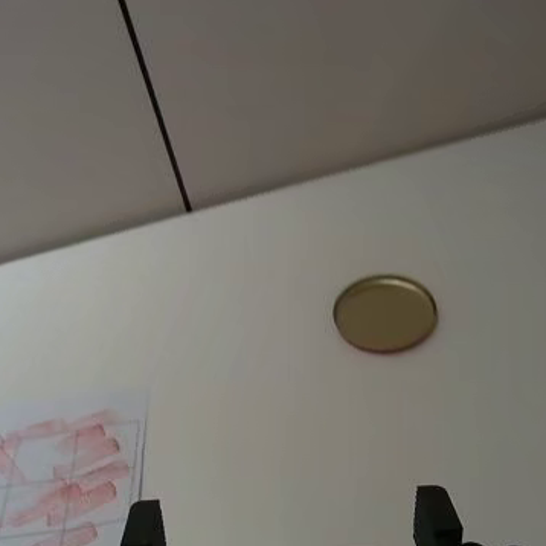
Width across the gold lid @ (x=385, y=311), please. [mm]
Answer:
The width across the gold lid @ (x=385, y=311) works out to 66 millimeters.
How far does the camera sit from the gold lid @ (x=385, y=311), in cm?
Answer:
The camera sees the gold lid @ (x=385, y=311) at a depth of 38.9 centimeters.
